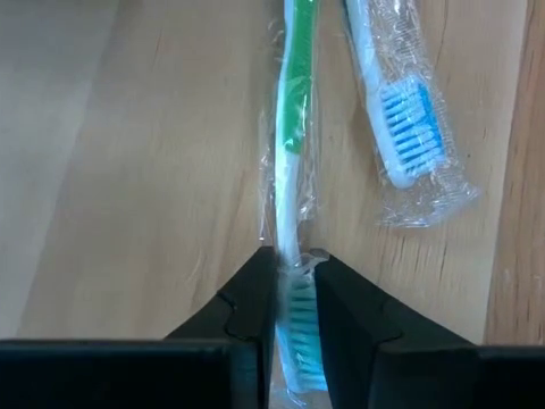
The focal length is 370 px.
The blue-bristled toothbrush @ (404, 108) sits 10.3 cm from the camera.
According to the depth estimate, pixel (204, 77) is 10.7 cm from the camera.
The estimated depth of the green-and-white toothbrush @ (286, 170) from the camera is 10.1 cm.
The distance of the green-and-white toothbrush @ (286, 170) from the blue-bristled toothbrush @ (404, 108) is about 3.7 cm.
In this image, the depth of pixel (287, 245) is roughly 9.9 cm.
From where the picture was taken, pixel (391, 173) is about 10.4 cm away.
